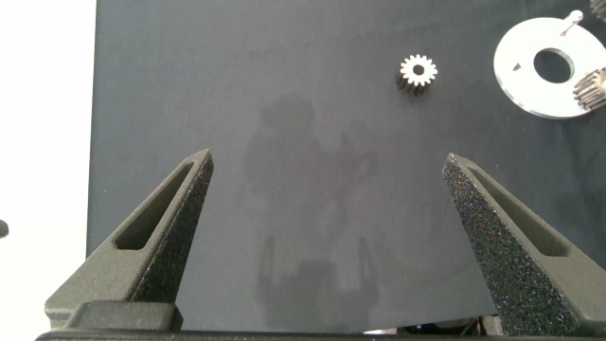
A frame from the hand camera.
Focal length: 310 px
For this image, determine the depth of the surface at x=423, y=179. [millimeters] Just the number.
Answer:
360
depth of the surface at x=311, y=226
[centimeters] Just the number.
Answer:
35.0
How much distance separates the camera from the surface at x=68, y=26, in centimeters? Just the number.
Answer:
42.3
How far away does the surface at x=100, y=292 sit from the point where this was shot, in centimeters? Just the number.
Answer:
6.6
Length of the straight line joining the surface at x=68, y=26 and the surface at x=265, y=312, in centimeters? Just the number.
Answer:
46.3
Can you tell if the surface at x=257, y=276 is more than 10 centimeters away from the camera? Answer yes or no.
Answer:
Yes
